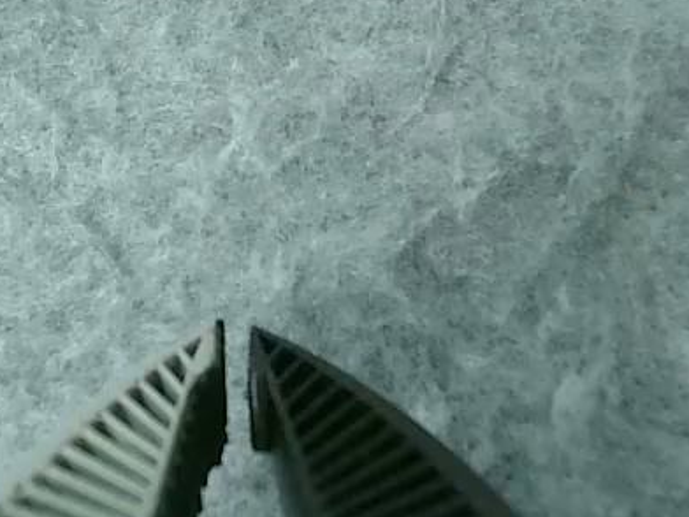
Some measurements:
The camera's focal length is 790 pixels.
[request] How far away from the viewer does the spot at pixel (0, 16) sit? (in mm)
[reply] 198 millimeters.
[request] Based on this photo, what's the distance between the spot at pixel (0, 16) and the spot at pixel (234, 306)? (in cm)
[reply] 10.1 centimeters.
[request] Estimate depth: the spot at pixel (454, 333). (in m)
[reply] 0.163 meters.
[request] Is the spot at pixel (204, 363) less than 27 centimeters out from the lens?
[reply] Yes.
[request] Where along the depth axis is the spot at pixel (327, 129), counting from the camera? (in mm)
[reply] 180 millimeters.
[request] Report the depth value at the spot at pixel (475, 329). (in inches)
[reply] 6.4 inches.
